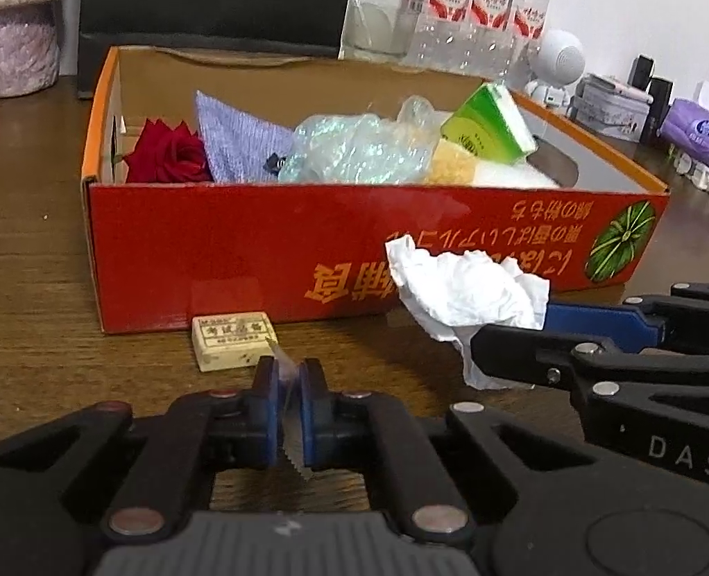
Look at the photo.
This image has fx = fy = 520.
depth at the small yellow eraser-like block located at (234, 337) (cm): 20.2
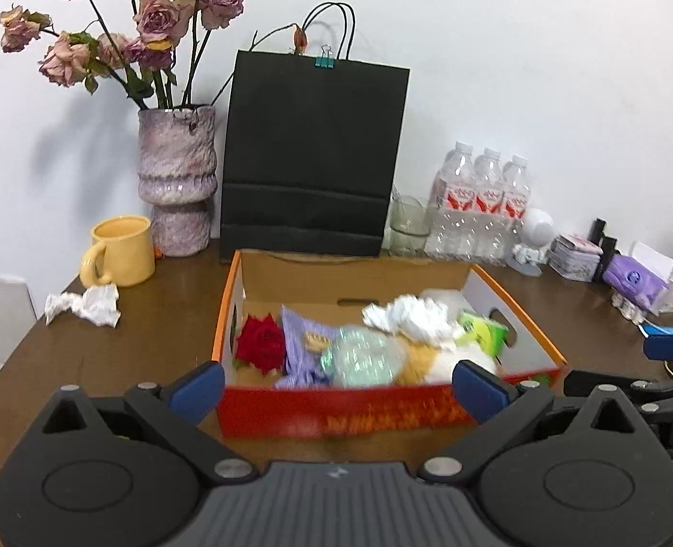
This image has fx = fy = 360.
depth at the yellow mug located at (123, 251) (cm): 43.6
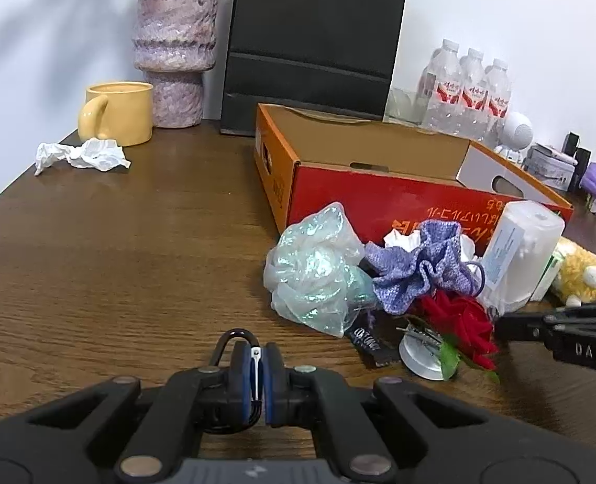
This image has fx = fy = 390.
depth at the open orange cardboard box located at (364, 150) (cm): 52.8
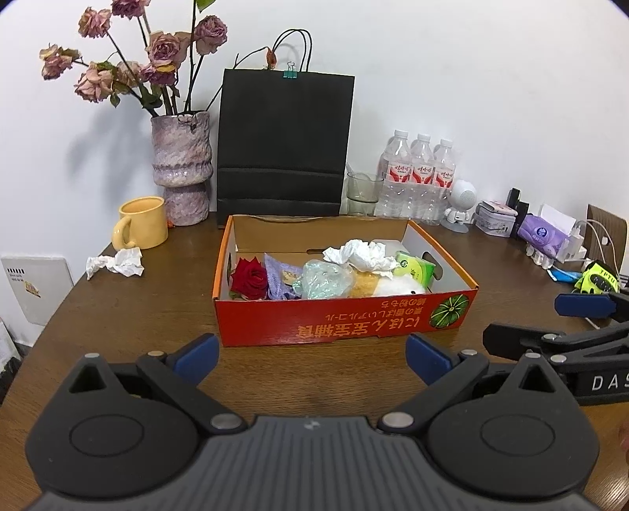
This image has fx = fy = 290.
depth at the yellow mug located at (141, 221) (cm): 47.3
